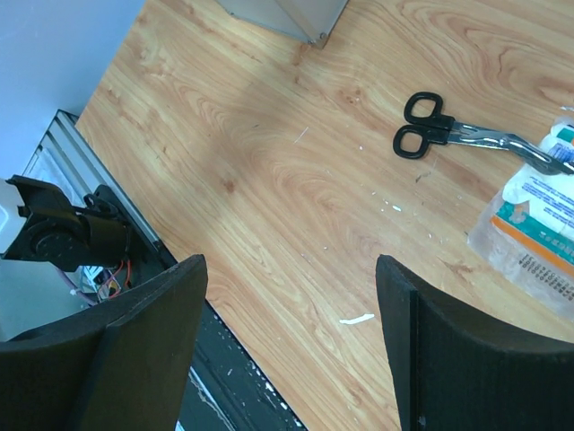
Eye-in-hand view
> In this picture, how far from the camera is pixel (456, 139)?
31.8 cm.
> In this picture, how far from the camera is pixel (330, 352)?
35.7 cm.
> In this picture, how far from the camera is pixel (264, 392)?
38.7 cm.
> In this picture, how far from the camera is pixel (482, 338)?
6.8 cm.
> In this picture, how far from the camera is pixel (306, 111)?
41.1 cm.
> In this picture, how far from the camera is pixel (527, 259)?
28.3 cm.
